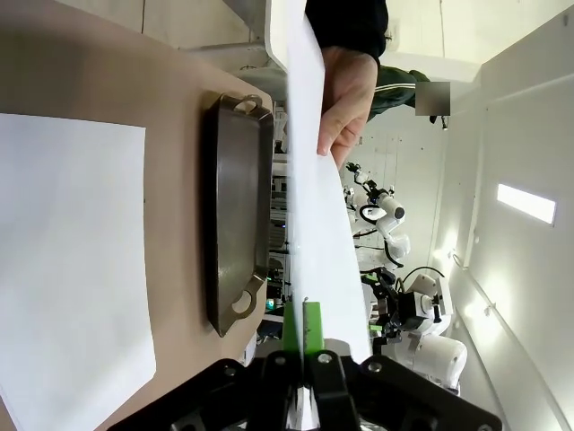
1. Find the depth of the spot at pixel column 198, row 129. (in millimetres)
434 millimetres
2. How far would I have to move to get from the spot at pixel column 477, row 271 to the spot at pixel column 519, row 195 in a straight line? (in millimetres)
1093 millimetres
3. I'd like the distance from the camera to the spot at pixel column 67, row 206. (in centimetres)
22.2 centimetres
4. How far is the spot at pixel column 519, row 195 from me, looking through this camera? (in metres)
2.209 metres
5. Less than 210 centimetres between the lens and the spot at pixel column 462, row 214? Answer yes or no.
no
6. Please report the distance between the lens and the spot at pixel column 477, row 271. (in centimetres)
302.0 centimetres
